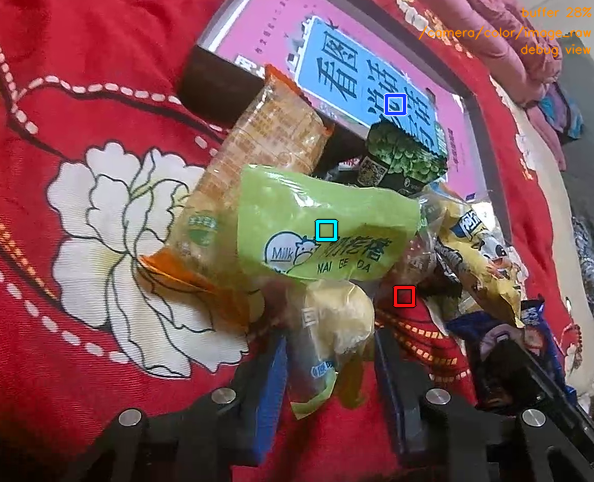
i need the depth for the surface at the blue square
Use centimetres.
approximately 25.9 cm

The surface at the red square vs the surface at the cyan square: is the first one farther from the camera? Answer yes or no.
yes

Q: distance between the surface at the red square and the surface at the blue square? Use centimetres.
approximately 17.5 cm

